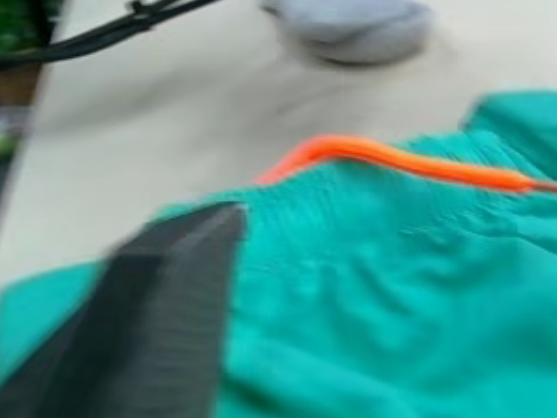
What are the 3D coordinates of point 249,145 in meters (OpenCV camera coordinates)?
(-0.012, -0.030, 0.352)

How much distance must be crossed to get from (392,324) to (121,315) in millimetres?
153

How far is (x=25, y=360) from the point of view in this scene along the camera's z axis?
0.233ft

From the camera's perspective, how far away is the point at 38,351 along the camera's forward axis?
71 millimetres

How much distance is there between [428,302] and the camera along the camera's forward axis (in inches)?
8.60

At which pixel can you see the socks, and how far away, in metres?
(350, 10), 0.423 metres

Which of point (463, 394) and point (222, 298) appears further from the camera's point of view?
point (463, 394)

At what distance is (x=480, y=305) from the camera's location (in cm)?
21.0

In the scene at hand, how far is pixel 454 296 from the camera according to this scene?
21.7 cm

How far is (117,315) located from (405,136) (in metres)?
0.279

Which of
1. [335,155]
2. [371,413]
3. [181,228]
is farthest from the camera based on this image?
[335,155]

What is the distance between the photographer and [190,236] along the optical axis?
87 mm

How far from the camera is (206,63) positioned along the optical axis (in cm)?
43.9

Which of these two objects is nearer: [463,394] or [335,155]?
[463,394]

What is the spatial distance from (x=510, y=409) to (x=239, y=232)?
10.6cm

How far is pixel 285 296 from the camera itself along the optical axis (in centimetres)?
23.4

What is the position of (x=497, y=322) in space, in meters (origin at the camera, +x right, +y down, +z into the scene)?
(0.061, 0.032, 0.203)

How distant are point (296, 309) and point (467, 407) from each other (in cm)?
6.4
